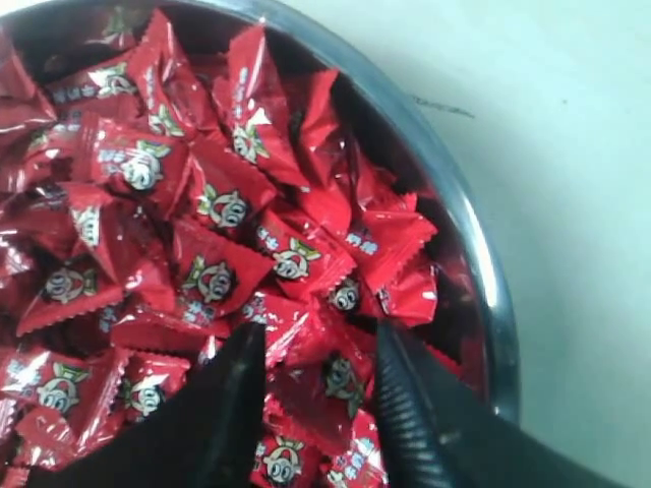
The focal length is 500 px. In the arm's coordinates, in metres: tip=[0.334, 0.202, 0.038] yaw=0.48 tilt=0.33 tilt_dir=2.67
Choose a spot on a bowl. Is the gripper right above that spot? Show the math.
Bowl: pixel (473, 325)
Where the gripper would land: (341, 317)
Gap right in the image ≈ 0.037 m
Gap up in the image ≈ 0.003 m
Image right, in the arm's axes = (cos(yaw), sin(yaw)) = (cos(0.48), sin(0.48)) = (0.887, 0.462)
Image up, in the arm's axes = (-sin(yaw), cos(yaw)) = (-0.462, 0.887)
Move = gap right × image right + gap up × image up = 0.037 × (0.887, 0.462) + 0.003 × (-0.462, 0.887) = (0.031, 0.020) m
New position = tip + move = (0.334, 0.202) + (0.031, 0.020) = (0.365, 0.222) m
Length of the move = √(0.031² + 0.020²) = 0.037 m
Lined up (within 0.02 m)? 0.037 ≥ 0.02, so no
